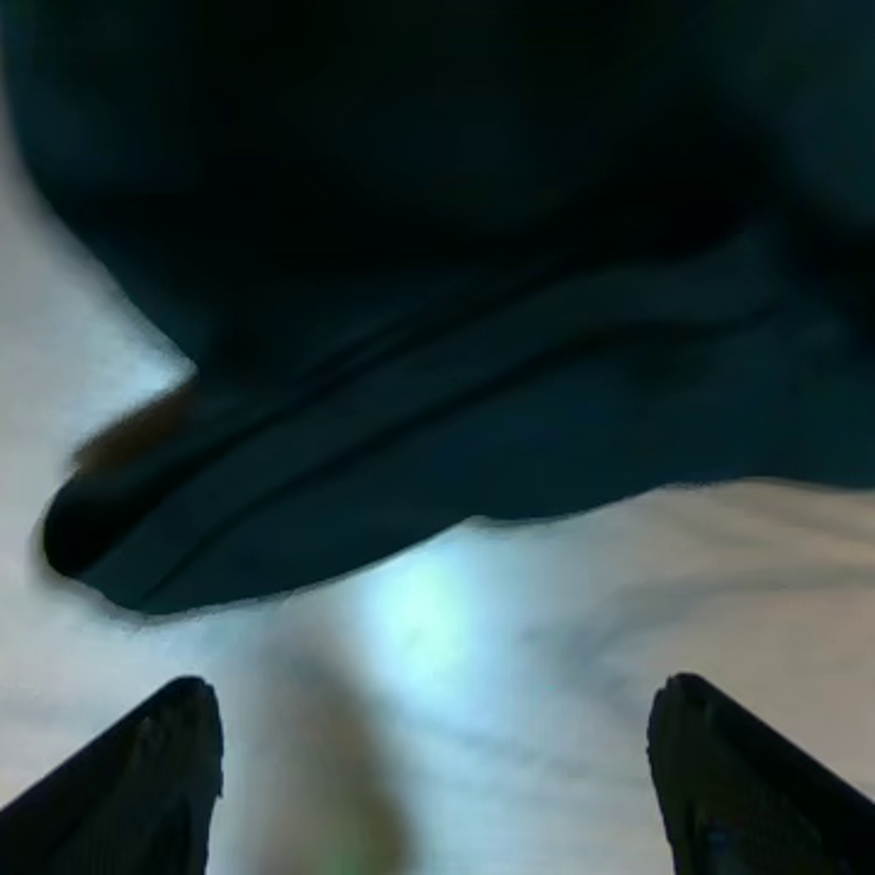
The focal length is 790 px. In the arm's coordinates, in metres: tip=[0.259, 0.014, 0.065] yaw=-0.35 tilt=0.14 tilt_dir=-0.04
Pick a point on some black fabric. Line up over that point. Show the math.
Black fabric: at (565, 253)
Where the gripper would land: (387, 451)
Offset right in the image ≈ 0.034 m
Offset up in the image ≈ 0.040 m
Image right, in the arm's axes = (cos(yaw), sin(yaw)) = (cos(-0.35), sin(-0.35)) = (0.939, -0.343)
Image up, in the arm's axes = (-sin(yaw), cos(yaw)) = (0.343, 0.939)
Move = offset right × image right + offset up × image up = 0.034 × (0.939, -0.343) + 0.040 × (0.343, 0.939) = (0.046, 0.026) m
Target = tip + move = (0.259, 0.014) + (0.046, 0.026) = (0.305, 0.040) m
Distance to move = √(0.046² + 0.026²) = 0.053 m
Already lined up (within 0.02 m)? 0.053 ≥ 0.02, so no
